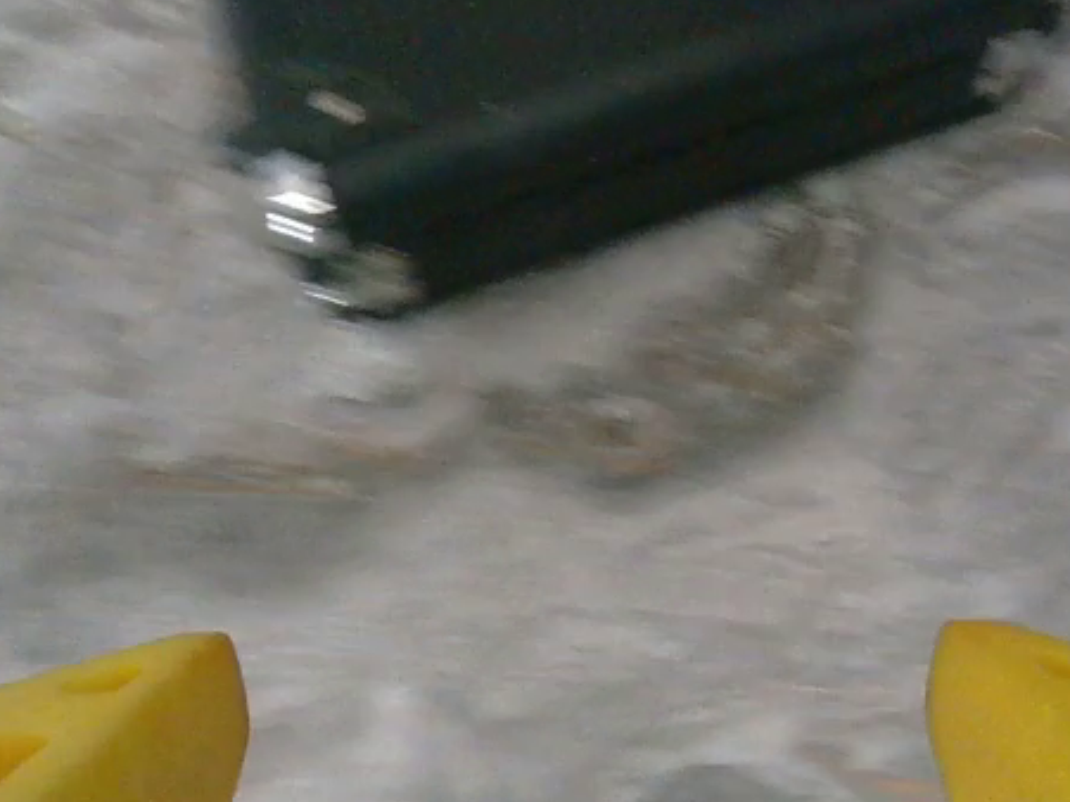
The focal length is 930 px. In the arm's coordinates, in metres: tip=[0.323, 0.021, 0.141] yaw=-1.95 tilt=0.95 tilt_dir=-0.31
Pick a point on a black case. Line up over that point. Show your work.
Black case: pixel (561, 3)
Where the gripper would land: (645, 759)
Gap right in the picture ≈ -0.009 m
Gap up in the picture ≈ 0.155 m
Picture right, in the arm's axes = (cos(yaw), sin(yaw)) = (cos(-1.95), sin(-1.95)) = (-0.370, -0.929)
Picture up, in the arm's axes = (-sin(yaw), cos(yaw)) = (0.929, -0.370)
Move = gap right × picture right + gap up × picture up = -0.009 × (-0.370, -0.929) + 0.155 × (0.929, -0.370) = (0.147, -0.049) m
Goal = tip + move = (0.323, 0.021) + (0.147, -0.049) = (0.470, -0.028) m
Distance to move = √(0.147² + (-0.049)²) = 0.155 m
Lined up before moving (within 0.02 m)? 0.155 ≥ 0.02, so no
